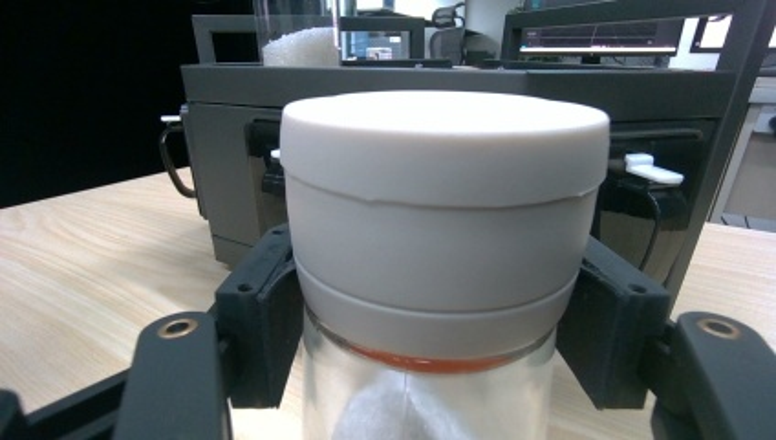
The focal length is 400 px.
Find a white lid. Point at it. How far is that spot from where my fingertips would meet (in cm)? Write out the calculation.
Where the fingertips would meet: at (419, 243), depth ≈ 11.2 cm
White lid: at (460, 132), depth ≈ 4.6 cm
Ahead = object depth - fingertip depth = 4.6 - 11.2 = -6.6 cm
Right of the fingertips ≈ -0.1 cm
Down from the fingertips ≈ -1.6 cm
Distance = √(ahead² + right² + down²) = √((-6.6)² + (-0.1)² + (-1.6)²) = 6.8 cm
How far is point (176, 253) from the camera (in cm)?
31.4
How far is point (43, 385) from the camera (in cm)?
18.4
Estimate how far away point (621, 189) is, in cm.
16.2
